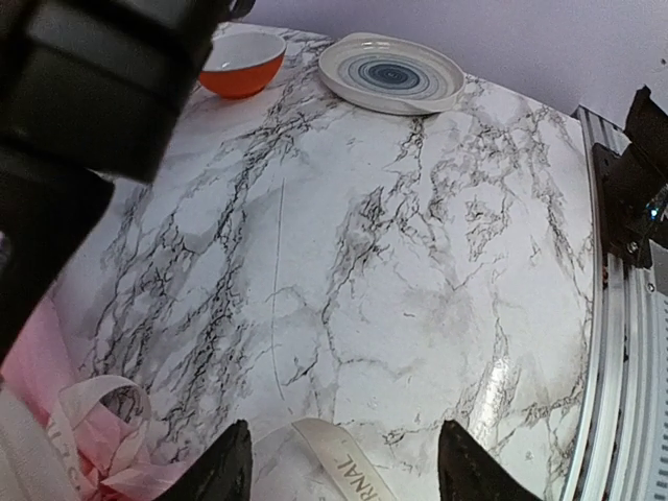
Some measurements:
Prompt: Would you say the spot at (x=378, y=147) sits under 0.16 m away from the camera?
Response: No.

Prompt: Give the 3D distance separating the spot at (x=221, y=402) and the spot at (x=468, y=111).
Response: Straight line: 0.403 m.

Prompt: What's the z-distance of the spot at (x=221, y=402) from the camera?
Response: It's roughly 0.198 m from the lens.

Prompt: So which is further, the spot at (x=468, y=111) or the spot at (x=179, y=160)?
Response: The spot at (x=468, y=111), it's more distant.

Prompt: Give me the range from the camera to the spot at (x=406, y=245).
Response: Looks like 0.270 m.

Prompt: Of the spot at (x=234, y=184) and the spot at (x=391, y=304), which one is farther from the camera?
Response: The spot at (x=234, y=184) is further away.

Prompt: Please compute the straight-line distance between the spot at (x=234, y=184) and the spot at (x=179, y=160).
Response: approx 0.075 m

Prompt: Based on this photo, what's the distance between the spot at (x=406, y=245) and the spot at (x=378, y=147)?
Response: Around 0.119 m.

